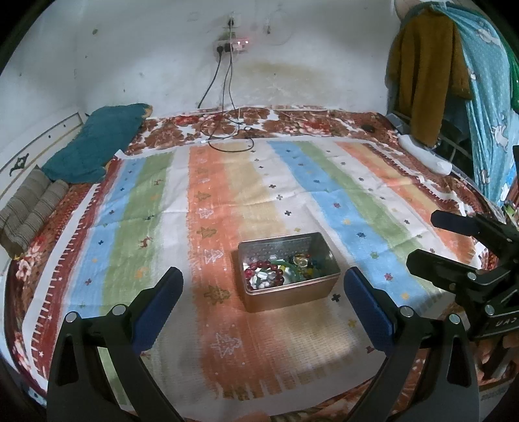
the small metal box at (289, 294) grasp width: 11 centimeters
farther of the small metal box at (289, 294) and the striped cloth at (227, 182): The striped cloth
